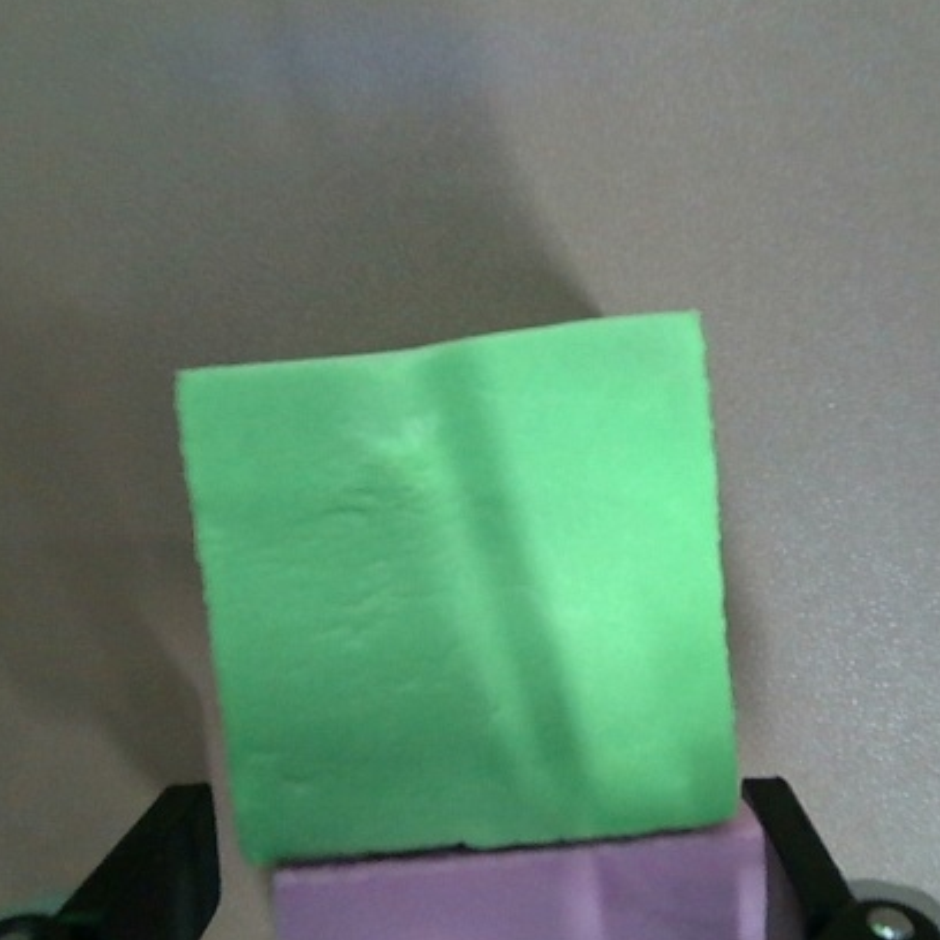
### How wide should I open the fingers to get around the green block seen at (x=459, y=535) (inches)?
about 2.4 in

